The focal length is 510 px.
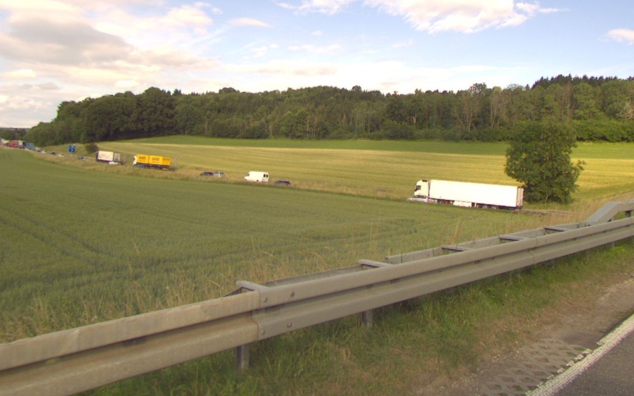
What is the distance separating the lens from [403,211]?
6257 centimetres

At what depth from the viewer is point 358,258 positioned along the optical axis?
3149 cm

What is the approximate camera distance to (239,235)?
38.5m

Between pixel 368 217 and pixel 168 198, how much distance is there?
83.9 ft

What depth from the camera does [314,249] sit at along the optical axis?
33219 millimetres

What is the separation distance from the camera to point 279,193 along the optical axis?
79418 millimetres

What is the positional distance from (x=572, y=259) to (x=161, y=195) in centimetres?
6321

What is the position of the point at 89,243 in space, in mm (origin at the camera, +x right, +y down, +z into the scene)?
(-14375, 2756, 31153)

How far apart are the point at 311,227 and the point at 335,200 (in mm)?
27153

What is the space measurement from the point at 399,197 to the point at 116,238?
52.2m

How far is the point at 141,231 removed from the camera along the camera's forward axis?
3606 cm

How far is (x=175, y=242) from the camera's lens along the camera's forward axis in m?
33.3

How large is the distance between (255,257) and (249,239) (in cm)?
519

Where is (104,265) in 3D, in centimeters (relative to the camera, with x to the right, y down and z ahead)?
(-1098, 340, 2556)

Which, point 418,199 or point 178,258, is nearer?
point 178,258

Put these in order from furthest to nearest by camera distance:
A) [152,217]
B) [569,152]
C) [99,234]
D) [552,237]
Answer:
[569,152]
[152,217]
[99,234]
[552,237]

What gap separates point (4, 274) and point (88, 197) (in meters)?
38.2

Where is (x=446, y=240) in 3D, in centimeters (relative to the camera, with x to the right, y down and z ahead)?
(1044, 331, 4270)

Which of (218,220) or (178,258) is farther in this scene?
(218,220)

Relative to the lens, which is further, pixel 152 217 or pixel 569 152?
pixel 569 152

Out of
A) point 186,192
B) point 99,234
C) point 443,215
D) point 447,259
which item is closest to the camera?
point 99,234

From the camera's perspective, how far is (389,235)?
43.7 m

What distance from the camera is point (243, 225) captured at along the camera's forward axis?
44929mm
